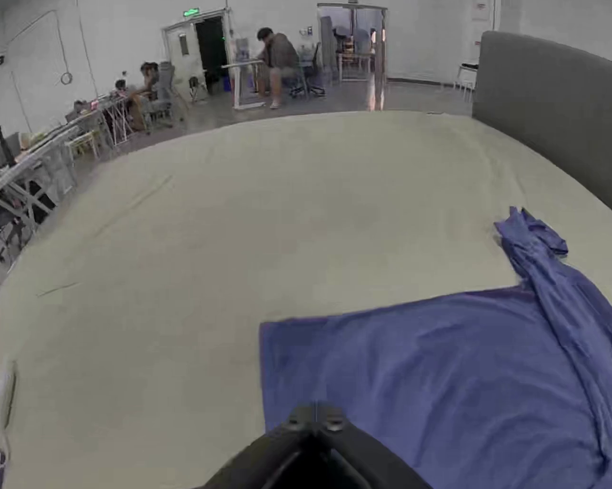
The distance from the camera to the surface at (469,473) is 6.3 inches.
By my estimate, the surface at (450,160) is 27.3 inches from the camera.
The distance from the camera to the surface at (460,149) comes out to 30.5 inches.
The surface at (128,419) sits 9.0 inches from the camera.
A string stretched from the surface at (172,302) to the surface at (214,92) would measure 276.9 inches.
Between the surface at (106,111) and the surface at (172,302), the lens is nearest to the surface at (172,302).
The depth at the surface at (214,92) is 231.1 inches.
